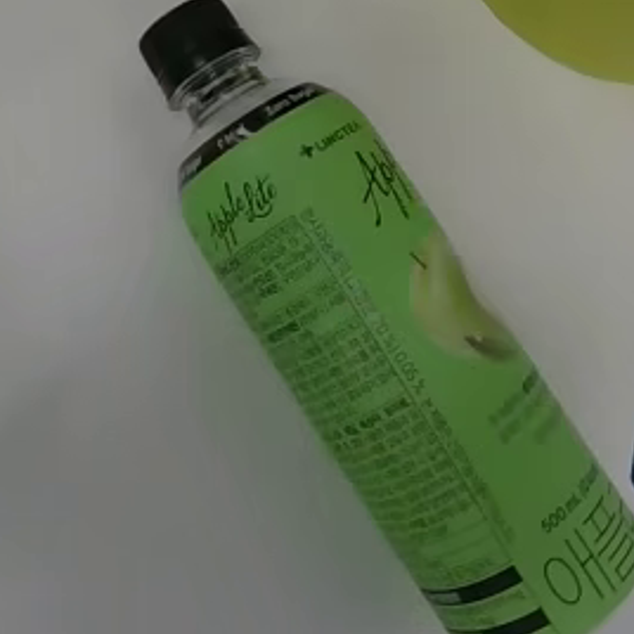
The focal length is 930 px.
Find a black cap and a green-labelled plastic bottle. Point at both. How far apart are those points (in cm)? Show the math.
Black cap: at (188, 41), depth ≈ 27.2 cm
Green-labelled plastic bottle: at (507, 523), depth ≈ 24.1 cm
Offset across the image ≈ 15.6 cm
Depth offset = 27.2 - 24.1 = 3.1 cm
Total distance = √(offset across the image² + depth offset²) = √(15.6² + 3.1²) = 15.9 cm
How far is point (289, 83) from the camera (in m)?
0.269
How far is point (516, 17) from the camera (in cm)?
35.7
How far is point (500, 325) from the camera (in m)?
0.263
